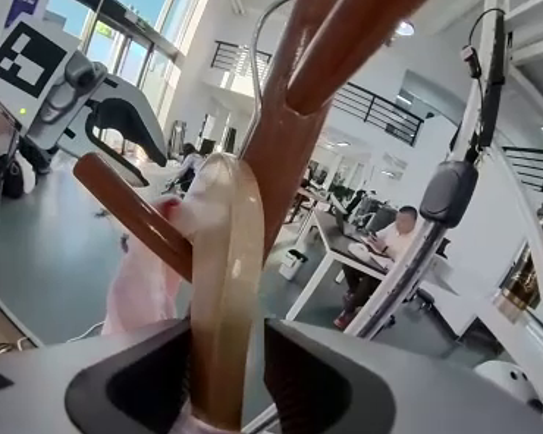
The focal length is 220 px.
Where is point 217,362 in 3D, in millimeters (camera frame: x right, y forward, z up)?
(-18, 74, -56)

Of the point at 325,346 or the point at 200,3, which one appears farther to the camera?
the point at 200,3

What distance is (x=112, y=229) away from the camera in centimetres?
180.4

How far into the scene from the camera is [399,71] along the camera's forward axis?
4.539 m

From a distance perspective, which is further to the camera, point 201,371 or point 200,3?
point 200,3

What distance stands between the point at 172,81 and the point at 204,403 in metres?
5.674

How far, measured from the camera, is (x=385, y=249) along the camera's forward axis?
2.154 meters

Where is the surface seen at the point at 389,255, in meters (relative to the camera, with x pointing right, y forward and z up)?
(1.156, 2.103, -0.376)

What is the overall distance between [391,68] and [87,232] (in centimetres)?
660.0

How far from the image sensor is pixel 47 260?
3.719ft

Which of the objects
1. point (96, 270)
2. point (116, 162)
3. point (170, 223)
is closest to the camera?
point (170, 223)

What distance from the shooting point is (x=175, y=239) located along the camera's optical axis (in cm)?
11.7

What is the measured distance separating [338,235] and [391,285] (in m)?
1.732

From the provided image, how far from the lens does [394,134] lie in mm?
5190

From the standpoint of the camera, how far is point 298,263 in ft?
8.181

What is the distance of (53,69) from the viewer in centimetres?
10.8

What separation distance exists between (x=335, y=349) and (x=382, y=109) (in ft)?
20.601

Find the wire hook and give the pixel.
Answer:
(261, 19)
